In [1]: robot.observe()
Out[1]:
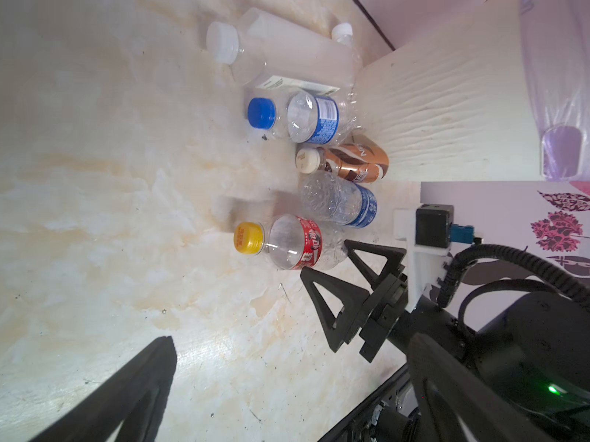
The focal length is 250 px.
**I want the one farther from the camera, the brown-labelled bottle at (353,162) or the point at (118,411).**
the brown-labelled bottle at (353,162)

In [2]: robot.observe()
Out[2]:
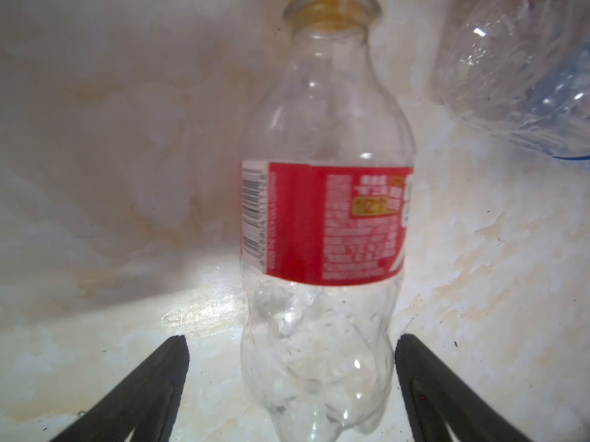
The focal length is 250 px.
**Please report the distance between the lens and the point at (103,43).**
approx. 8.8 cm

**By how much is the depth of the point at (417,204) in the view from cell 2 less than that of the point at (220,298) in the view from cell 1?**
11.8 cm

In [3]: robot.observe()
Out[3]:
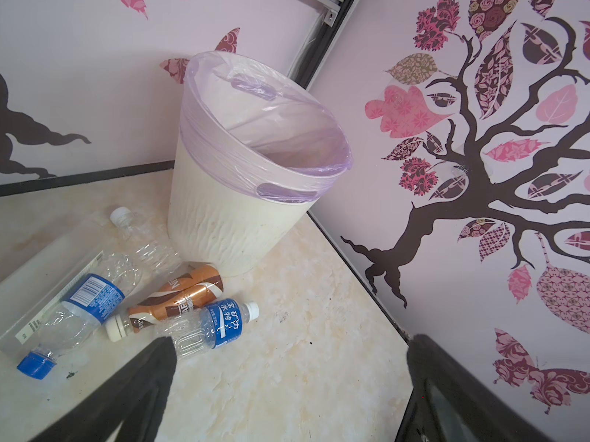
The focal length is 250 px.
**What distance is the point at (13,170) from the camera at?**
approx. 40.3 cm

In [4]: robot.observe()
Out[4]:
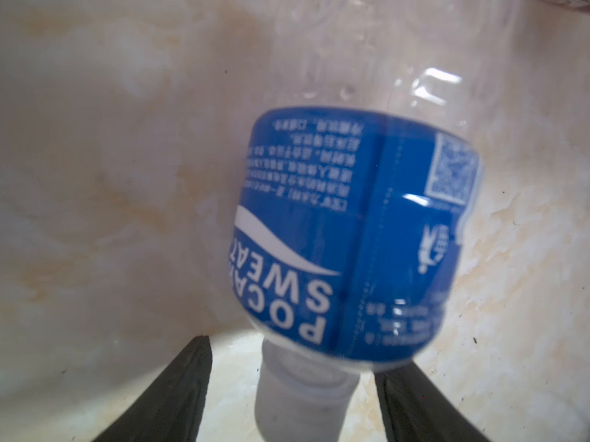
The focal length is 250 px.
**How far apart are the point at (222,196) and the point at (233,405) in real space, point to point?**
approx. 8.9 cm

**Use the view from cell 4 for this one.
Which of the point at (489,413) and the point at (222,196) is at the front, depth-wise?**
the point at (222,196)

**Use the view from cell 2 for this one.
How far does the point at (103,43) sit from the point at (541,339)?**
approx. 35.6 cm

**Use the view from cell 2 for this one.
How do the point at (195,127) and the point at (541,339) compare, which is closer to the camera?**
the point at (195,127)

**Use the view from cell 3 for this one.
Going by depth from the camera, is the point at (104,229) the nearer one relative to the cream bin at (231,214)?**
no

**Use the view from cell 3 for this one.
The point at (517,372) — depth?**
approx. 57.7 cm

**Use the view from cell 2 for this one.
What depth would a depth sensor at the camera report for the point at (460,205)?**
approx. 16.0 cm

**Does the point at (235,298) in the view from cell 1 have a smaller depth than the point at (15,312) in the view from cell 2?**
no

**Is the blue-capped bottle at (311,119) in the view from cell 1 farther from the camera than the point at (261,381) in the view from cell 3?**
no

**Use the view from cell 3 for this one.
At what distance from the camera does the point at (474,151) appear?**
approx. 50.8 cm

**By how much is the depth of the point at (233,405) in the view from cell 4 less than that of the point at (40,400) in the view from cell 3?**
18.3 cm

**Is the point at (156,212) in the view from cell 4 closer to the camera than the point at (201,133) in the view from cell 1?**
yes

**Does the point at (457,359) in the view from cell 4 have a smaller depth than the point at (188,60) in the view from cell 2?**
no

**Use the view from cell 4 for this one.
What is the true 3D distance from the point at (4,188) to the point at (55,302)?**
approx. 3.7 cm

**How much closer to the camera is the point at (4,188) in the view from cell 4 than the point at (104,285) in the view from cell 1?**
12.3 cm

